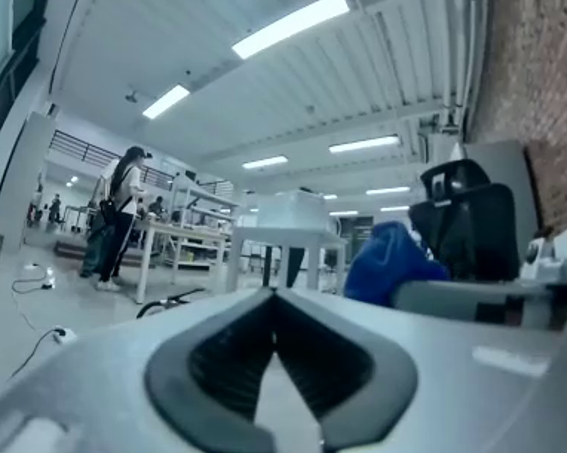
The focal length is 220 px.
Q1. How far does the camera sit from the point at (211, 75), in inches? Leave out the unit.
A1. 92.8

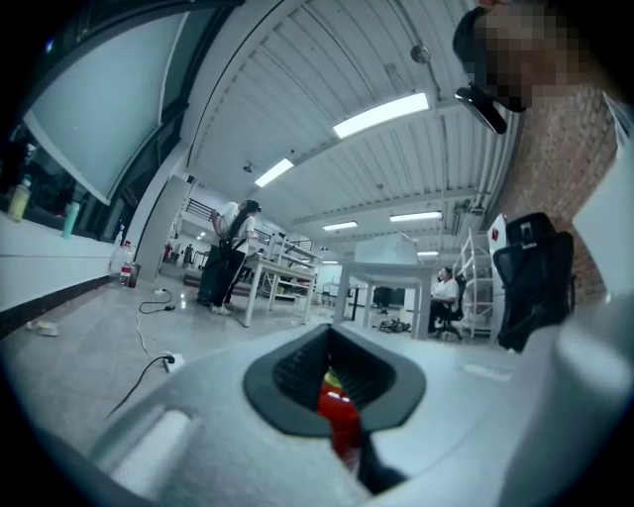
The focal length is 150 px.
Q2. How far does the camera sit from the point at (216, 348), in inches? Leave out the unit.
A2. 30.2

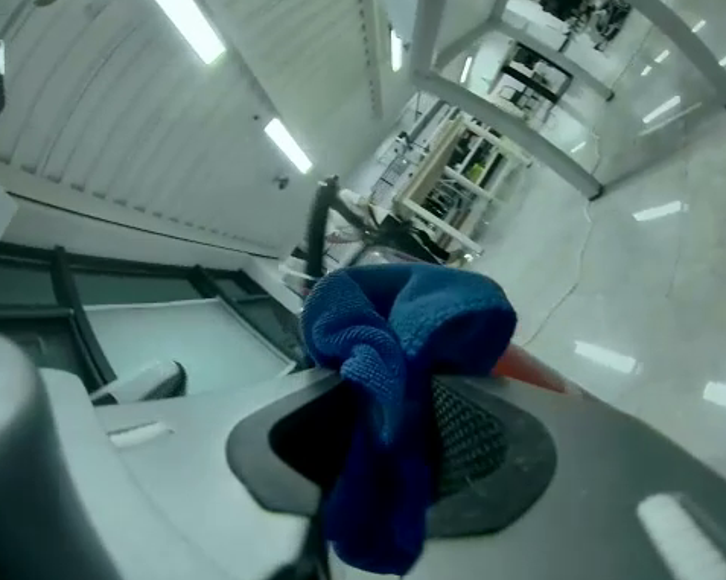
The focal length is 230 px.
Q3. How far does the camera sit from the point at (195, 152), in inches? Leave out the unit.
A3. 73.4

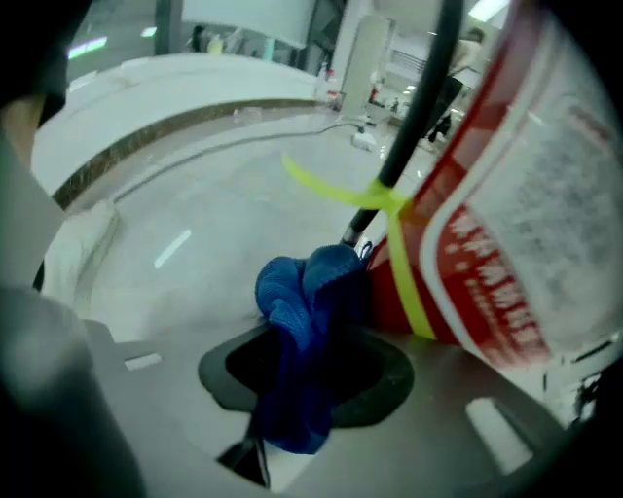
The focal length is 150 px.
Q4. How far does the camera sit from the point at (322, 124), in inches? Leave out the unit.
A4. 27.3

